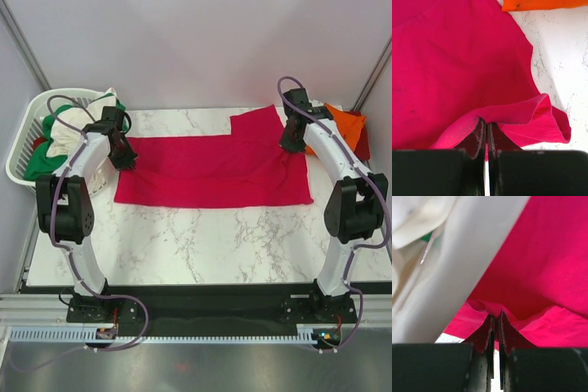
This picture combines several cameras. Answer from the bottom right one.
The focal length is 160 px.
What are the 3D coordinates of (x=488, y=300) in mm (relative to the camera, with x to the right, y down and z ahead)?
(-2, 10, 234)

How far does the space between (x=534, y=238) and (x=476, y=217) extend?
82mm

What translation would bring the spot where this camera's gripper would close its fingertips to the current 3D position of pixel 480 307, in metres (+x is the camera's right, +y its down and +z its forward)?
(-0.020, 0.000, 0.080)

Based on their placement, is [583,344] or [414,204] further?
[583,344]

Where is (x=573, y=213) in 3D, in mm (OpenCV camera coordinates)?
(102, -99, 189)

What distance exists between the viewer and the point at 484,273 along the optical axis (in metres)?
0.210

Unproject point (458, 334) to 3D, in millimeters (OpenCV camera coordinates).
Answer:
(-48, 63, 252)

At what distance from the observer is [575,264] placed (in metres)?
0.224

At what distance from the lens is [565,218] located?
191mm

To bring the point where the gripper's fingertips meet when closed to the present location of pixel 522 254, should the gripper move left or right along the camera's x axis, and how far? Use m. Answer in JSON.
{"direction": "right", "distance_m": 0.035}

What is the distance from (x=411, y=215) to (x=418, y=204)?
0.012 meters

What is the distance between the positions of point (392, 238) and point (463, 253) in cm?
7.3

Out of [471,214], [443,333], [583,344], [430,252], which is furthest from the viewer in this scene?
[583,344]

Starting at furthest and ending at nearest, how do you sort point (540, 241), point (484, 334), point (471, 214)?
point (540, 241), point (471, 214), point (484, 334)

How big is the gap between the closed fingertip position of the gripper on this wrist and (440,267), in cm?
7.1

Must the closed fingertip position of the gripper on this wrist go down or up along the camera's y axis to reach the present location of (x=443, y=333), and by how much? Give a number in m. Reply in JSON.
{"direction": "down", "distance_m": 0.041}

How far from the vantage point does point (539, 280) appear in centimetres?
22.8

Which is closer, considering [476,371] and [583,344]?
[476,371]

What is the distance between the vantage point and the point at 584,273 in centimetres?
23.4

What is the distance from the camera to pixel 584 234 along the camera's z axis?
0.204m

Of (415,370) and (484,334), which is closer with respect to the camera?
(415,370)

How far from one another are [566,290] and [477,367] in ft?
0.776

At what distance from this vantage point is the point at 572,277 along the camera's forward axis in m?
0.234

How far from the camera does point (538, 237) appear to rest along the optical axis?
19.8 cm

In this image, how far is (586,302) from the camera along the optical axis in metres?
0.262

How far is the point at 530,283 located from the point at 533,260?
0.035 metres
